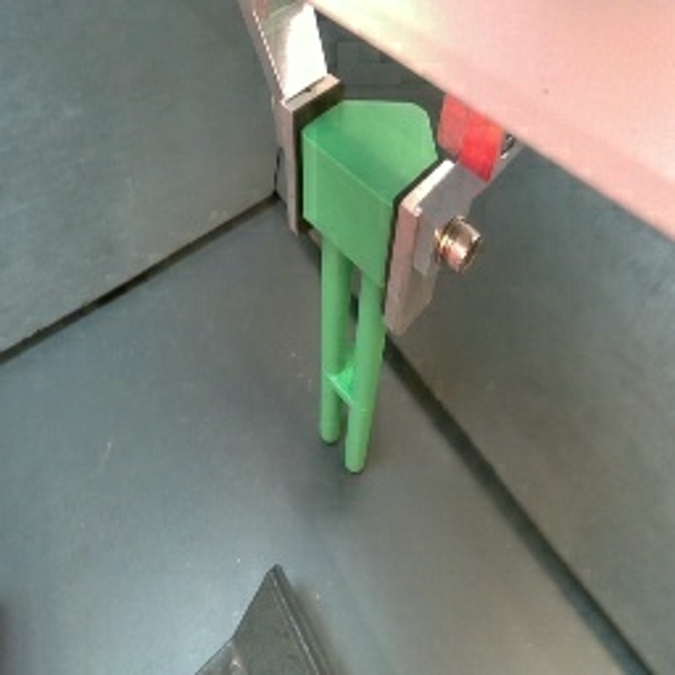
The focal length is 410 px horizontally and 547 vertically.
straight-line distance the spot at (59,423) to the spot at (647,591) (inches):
13
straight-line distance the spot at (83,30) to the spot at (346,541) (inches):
12
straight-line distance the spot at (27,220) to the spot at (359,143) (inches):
10
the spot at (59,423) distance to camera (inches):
10
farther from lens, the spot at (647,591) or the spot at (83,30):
spot at (83,30)
